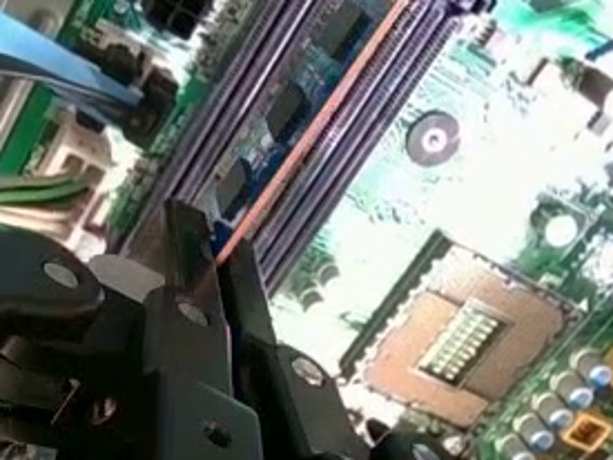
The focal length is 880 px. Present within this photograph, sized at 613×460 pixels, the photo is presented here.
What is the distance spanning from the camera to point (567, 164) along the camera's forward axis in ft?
0.69

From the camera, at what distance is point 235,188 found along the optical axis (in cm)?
18.3

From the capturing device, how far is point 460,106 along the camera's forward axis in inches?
7.76

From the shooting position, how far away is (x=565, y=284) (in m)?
0.22

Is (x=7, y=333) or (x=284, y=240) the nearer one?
(x=7, y=333)

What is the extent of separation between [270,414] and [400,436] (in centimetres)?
1.9

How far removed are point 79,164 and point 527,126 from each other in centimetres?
9.7

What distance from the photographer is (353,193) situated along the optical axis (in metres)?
0.20

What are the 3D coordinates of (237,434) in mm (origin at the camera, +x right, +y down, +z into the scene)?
(-7, 21, 92)

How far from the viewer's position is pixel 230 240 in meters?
0.15

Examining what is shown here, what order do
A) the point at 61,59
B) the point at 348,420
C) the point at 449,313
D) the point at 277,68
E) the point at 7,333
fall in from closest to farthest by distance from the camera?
the point at 7,333 → the point at 348,420 → the point at 61,59 → the point at 277,68 → the point at 449,313

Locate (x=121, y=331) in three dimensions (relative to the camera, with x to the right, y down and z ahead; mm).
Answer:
(-24, 13, 112)

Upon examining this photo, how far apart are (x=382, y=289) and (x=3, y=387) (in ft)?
0.41

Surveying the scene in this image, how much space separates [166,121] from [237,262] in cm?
4.7

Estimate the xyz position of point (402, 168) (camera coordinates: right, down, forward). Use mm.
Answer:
(20, -13, 200)

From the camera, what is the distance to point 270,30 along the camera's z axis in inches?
6.86

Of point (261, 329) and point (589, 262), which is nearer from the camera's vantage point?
point (261, 329)

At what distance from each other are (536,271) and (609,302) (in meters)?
0.02

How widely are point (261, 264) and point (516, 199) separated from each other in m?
0.06

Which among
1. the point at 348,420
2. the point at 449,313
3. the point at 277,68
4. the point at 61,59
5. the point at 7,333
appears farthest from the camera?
the point at 449,313

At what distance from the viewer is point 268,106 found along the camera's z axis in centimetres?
18.0

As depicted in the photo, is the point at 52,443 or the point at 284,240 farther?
the point at 284,240

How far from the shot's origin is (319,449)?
0.10m
